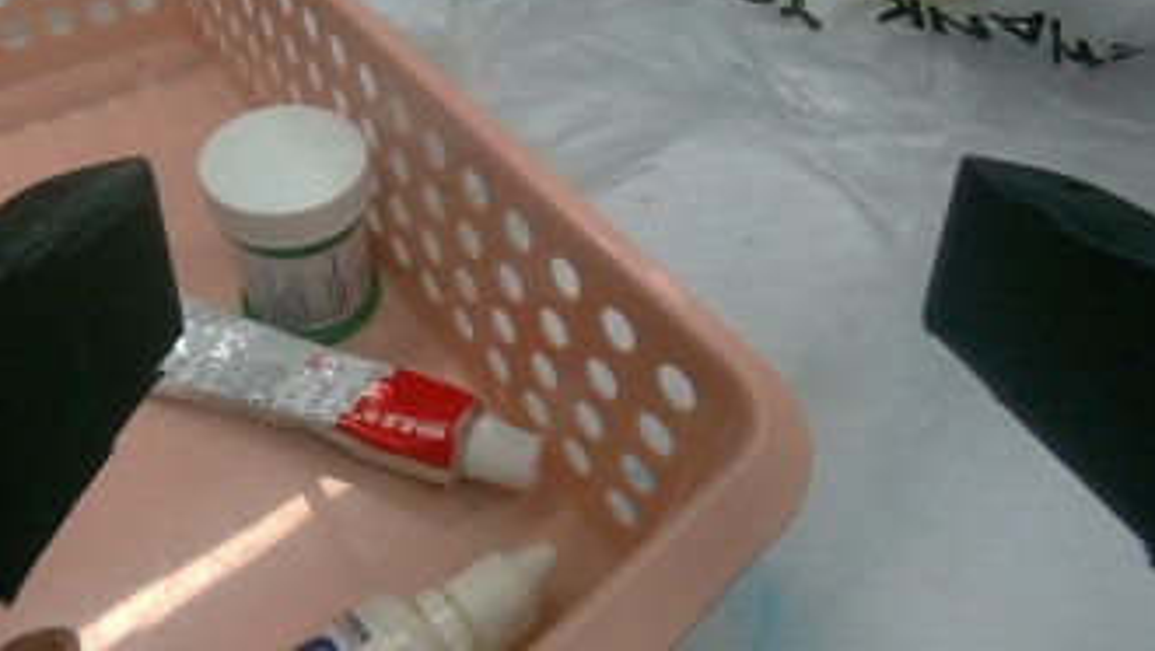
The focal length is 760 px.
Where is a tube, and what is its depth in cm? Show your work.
Position in the image: (243, 369)
Edges: (340, 445), (367, 362)
Size in pixels = √((367 − 340)² + (445 − 362)²) = 87 px
True size ≈ 2.1 cm
Distance from the camera = focal length × true size / size in pixels = 760 × 2.1 / 87 = 18.3 cm
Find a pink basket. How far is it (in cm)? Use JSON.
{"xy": [134, 15], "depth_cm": 28.7}
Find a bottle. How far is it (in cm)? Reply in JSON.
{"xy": [470, 614], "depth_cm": 14.7}
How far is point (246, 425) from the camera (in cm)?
19.5
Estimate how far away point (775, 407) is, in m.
0.116
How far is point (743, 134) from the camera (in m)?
0.288
